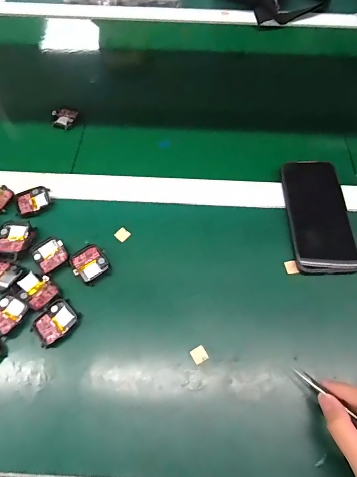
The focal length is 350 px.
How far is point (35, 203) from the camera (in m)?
0.467
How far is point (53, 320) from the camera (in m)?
0.385
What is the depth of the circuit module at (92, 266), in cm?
42.5
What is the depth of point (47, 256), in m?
0.426
